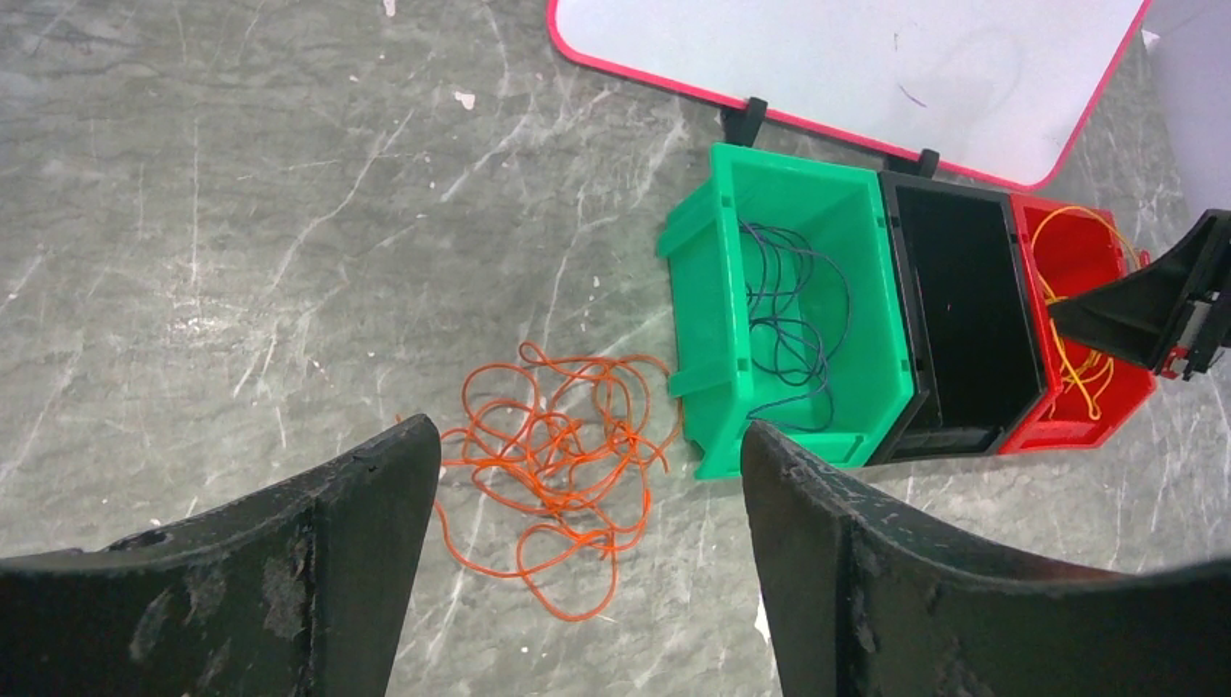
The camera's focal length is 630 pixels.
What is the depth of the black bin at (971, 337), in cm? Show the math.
Real size ≈ 18.0 cm
Opposite edges: (957, 455), (966, 186)
Size in pixels = sqrt((966 - 957)^2 + (455 - 186)^2) = 269 px
Distance from the camera = focal length * real size / size in pixels = 630 * 18.0 / 269 = 42.2 cm
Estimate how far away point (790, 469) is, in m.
0.11
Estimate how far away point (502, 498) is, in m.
0.34
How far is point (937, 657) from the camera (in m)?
0.06
